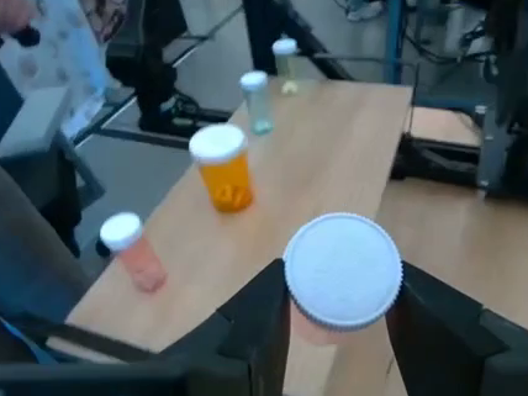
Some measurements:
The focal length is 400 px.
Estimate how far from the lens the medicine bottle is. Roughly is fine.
Around 0.09 meters
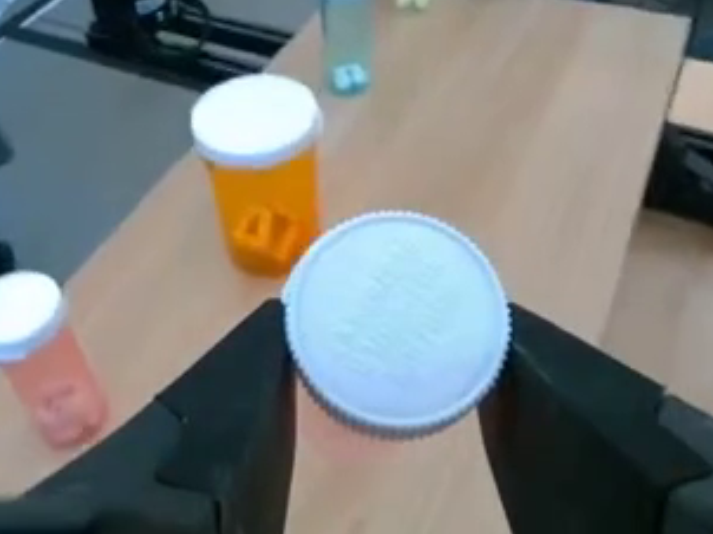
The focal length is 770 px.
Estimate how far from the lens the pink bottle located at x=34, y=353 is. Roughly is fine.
Around 0.22 meters
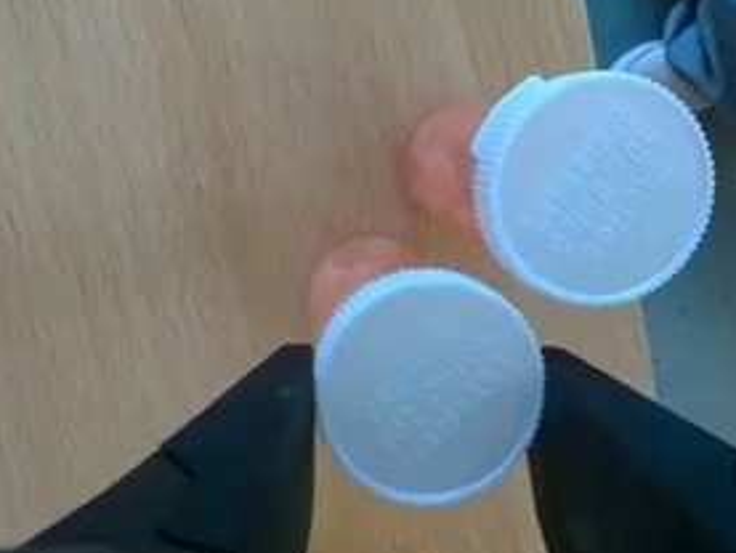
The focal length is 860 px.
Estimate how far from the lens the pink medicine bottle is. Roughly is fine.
Around 0.10 meters
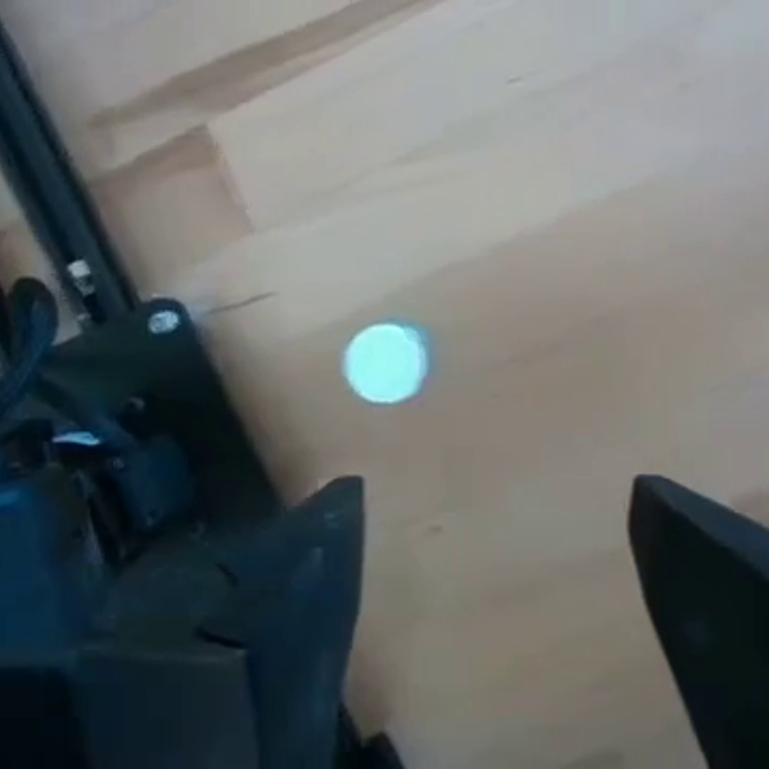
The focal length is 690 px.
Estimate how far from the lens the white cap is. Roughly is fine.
Around 0.24 meters
